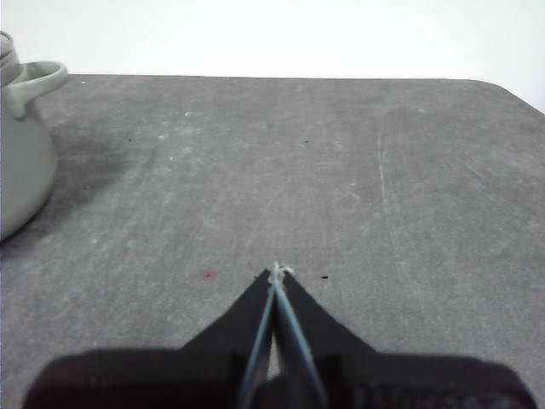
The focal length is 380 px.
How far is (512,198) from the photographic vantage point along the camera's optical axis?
1.279ft

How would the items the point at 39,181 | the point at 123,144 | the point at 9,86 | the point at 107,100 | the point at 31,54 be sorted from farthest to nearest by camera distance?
the point at 31,54
the point at 107,100
the point at 123,144
the point at 39,181
the point at 9,86

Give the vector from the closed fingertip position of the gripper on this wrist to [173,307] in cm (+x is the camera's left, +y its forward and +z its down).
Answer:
(7.3, 13.1, 4.6)

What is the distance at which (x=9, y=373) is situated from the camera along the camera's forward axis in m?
0.221

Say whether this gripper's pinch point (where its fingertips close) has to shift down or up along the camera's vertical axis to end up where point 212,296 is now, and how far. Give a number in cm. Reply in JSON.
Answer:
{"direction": "down", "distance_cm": 4.0}

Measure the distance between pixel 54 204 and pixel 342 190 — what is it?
10.98 inches

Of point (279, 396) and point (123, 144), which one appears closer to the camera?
point (279, 396)

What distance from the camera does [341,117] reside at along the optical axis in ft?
1.853

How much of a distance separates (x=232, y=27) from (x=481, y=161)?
0.466 meters

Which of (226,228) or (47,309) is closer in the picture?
(47,309)

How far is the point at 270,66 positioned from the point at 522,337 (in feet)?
1.972

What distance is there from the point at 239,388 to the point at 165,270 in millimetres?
241

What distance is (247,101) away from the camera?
613mm

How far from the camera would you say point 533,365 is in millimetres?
234

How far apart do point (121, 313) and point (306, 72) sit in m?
0.581

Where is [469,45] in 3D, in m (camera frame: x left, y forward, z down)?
(-0.341, 0.691, -0.283)

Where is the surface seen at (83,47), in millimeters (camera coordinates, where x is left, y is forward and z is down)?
(350, 691, -279)

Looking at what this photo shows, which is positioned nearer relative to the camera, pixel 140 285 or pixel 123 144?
pixel 140 285

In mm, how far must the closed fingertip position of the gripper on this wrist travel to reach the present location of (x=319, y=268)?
170

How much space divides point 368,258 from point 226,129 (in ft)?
0.951

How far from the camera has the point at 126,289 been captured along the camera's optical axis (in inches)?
10.92

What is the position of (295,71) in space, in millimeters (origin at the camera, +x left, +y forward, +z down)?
(-29, 719, -247)

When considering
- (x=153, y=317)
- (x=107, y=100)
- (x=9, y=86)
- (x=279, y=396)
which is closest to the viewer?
(x=279, y=396)

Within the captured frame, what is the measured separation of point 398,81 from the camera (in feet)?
2.374

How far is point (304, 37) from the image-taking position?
0.686 m

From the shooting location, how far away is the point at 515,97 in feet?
2.173

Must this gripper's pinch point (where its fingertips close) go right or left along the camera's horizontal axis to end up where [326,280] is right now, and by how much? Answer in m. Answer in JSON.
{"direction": "right", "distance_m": 0.036}
